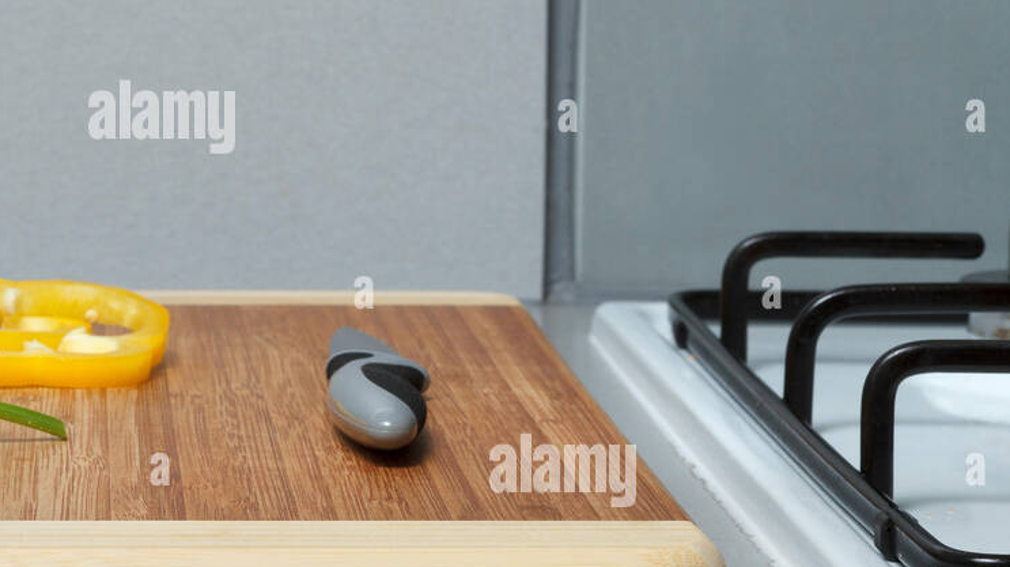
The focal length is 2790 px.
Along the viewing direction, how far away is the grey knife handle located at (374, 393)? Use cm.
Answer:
Approximately 84.6 centimetres.
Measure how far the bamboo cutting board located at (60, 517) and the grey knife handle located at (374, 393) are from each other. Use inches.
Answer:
Approximately 4.6 inches.
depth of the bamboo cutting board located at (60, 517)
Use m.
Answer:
Approximately 0.780 metres.
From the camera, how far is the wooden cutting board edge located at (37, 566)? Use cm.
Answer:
Approximately 74.9 centimetres.
